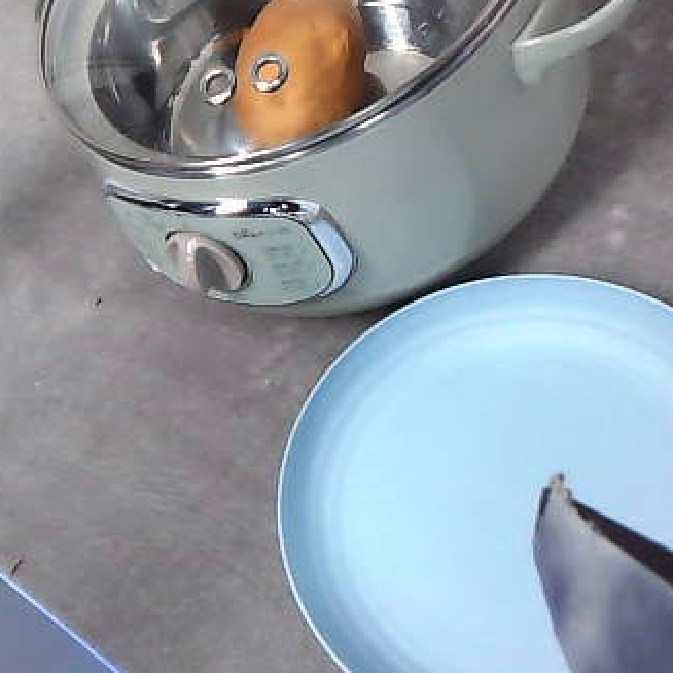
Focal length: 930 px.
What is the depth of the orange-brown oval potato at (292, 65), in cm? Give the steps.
True span ≈ 6.5 cm
Edge pixels: (238, 85), (364, 40)
Span in the image = √((364 − 238)² + (85 − 40)²) = 134 px
Depth = focal length × true span / span in the image = 930 × 6.5 / 134 = 45.1 cm
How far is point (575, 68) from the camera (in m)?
0.41
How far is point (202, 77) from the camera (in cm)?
51.3
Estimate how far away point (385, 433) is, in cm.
42.8
